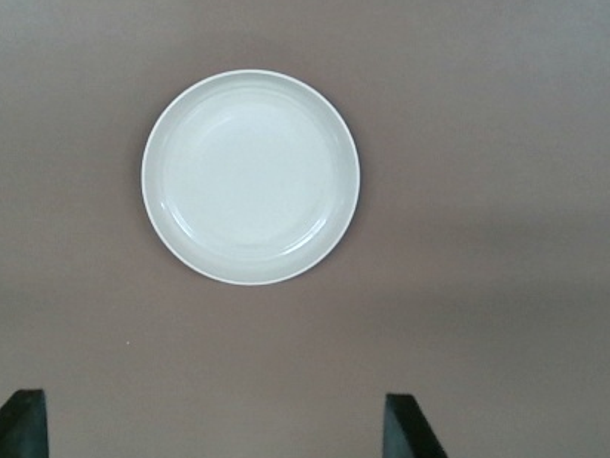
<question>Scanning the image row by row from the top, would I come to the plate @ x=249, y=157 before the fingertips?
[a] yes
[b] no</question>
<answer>a</answer>
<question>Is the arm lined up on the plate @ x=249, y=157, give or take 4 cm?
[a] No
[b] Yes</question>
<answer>a</answer>
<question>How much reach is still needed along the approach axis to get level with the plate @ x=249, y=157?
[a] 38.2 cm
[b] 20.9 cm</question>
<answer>a</answer>
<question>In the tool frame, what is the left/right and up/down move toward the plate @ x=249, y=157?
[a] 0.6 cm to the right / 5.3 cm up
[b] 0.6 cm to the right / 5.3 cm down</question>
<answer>a</answer>
